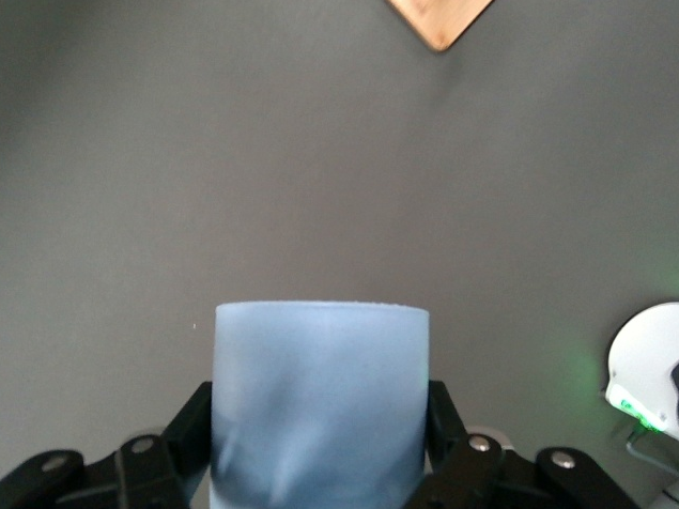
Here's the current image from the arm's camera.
What depth does the camera see the cup at (319, 400) at? (in m)

roughly 0.105 m

Need to know the nearer one: pixel (130, 15) or pixel (438, 473).

pixel (438, 473)

If I drew a straight line from pixel (182, 334) to the cup at (319, 400), how long would it be? (in m)

roughly 0.500 m

Need depth of pixel (474, 81) from the camera. (in m)

roughly 0.464 m

Checking: how far is pixel (350, 148) from my camera right now? (in m)

roughly 0.487 m

I need to know: is pixel (182, 334) over 0.8 m from the camera? Answer yes or no.

no

